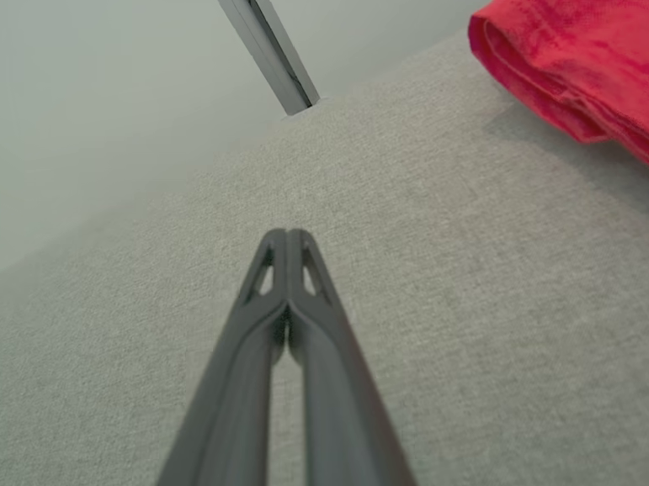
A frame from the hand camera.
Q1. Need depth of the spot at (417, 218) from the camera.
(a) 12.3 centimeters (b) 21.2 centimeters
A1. (b)

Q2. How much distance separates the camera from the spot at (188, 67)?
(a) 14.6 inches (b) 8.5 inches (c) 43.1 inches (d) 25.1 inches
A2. (d)

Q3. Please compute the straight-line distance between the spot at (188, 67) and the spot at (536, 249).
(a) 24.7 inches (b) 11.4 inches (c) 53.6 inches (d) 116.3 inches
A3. (a)

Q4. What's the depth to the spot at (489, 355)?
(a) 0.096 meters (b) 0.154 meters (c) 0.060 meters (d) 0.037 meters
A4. (b)

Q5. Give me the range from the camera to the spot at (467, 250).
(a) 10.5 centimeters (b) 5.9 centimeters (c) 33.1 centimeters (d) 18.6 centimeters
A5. (d)

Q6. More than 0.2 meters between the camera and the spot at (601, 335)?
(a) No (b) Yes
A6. (a)

